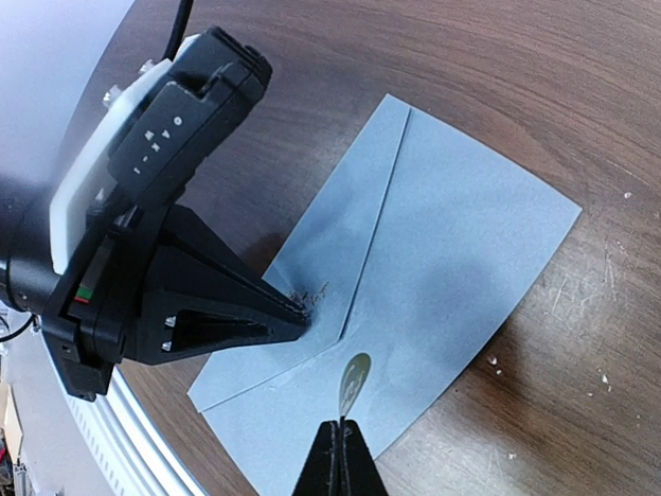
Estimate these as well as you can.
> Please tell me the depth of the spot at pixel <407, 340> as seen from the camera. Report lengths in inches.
5.8
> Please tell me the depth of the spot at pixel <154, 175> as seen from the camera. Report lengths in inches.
3.4
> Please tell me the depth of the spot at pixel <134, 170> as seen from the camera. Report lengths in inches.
3.4
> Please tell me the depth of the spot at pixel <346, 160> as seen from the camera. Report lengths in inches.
7.0
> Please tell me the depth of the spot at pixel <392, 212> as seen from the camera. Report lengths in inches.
6.3
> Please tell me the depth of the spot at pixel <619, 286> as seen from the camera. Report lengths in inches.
4.3
